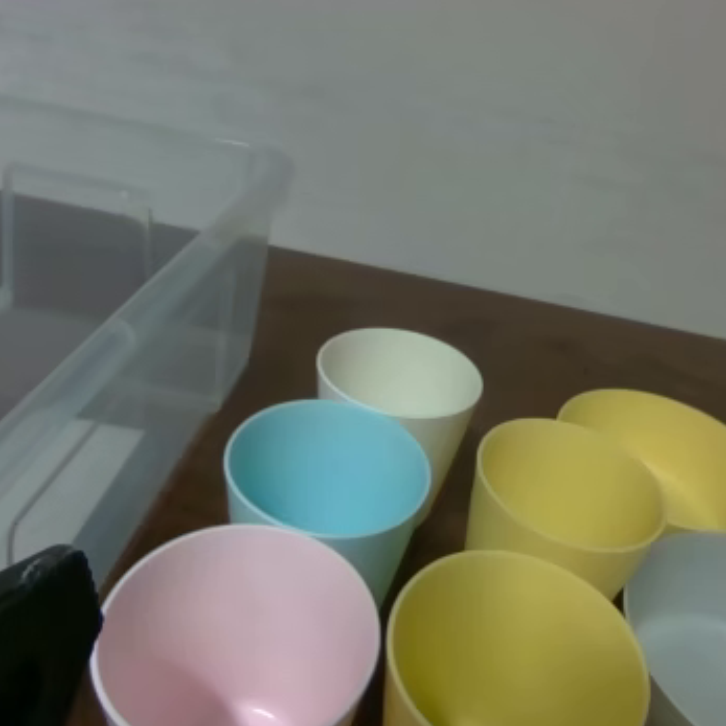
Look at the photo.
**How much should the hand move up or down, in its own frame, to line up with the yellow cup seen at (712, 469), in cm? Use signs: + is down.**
15.0

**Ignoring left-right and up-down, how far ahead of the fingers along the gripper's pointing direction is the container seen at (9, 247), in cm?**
35.6

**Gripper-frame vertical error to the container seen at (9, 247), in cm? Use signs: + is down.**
4.3

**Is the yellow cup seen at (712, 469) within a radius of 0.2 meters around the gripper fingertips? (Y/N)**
N

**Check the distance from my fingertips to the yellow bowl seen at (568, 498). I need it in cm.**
23.0

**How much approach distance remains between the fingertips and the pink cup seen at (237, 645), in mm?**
102

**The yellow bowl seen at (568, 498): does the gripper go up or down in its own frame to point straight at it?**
down

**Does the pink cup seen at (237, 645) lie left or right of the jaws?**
left

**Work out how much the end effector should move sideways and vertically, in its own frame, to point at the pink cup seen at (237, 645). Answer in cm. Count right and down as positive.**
-6.1, 11.6

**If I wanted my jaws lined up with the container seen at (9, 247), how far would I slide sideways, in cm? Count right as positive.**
-26.3

